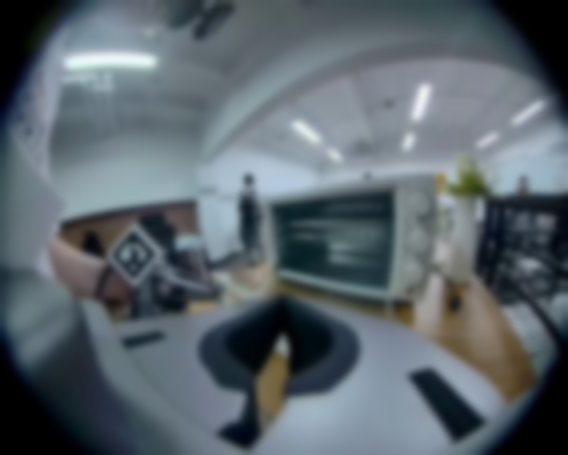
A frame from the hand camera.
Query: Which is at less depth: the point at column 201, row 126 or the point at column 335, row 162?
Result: the point at column 201, row 126
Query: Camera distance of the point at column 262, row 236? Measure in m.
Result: 2.42 m
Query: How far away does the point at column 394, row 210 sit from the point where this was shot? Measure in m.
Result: 0.21 m
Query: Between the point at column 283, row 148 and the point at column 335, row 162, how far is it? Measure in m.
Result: 2.63 m
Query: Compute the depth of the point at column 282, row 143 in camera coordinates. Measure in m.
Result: 3.94 m
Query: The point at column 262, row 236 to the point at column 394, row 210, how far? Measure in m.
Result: 2.31 m
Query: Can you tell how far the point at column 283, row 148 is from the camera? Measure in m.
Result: 4.09 m
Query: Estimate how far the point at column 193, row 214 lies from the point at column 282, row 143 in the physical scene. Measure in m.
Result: 3.41 m
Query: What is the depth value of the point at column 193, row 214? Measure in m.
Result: 2.45 m
